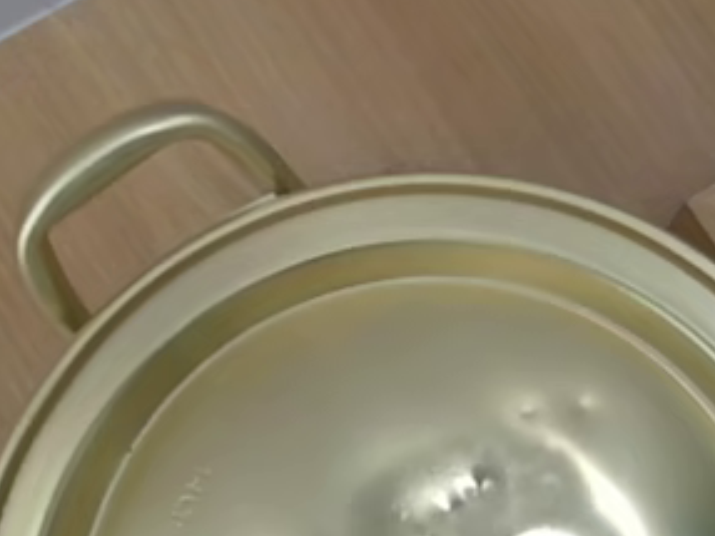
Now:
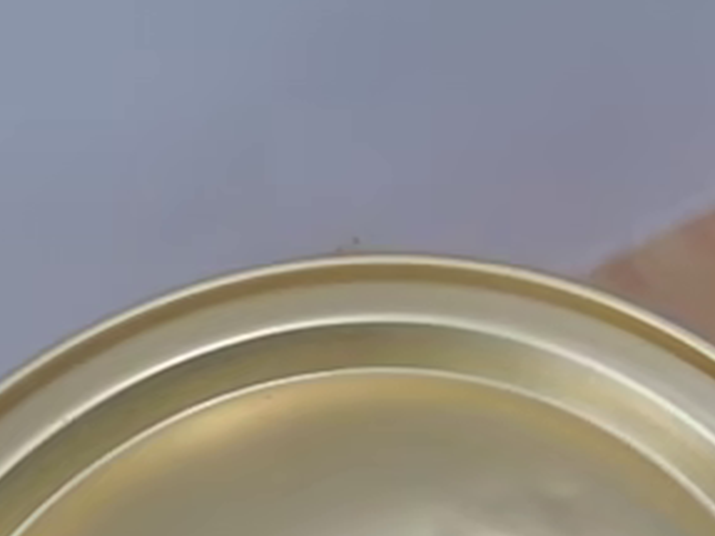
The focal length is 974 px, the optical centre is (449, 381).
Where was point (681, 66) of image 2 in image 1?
out of view
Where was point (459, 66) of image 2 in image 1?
out of view
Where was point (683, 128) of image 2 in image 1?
out of view
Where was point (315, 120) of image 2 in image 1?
out of view
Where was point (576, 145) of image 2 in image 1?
out of view
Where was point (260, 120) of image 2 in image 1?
out of view
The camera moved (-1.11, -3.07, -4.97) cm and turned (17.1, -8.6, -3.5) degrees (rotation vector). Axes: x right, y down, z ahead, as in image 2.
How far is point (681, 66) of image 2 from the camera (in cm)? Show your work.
Match in image 1: out of view, so can't triangulate
Depth by eye ≈ 35.8 cm
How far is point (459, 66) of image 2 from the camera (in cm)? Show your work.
Match in image 1: out of view, so can't triangulate
Depth by eye ≈ 35.2 cm
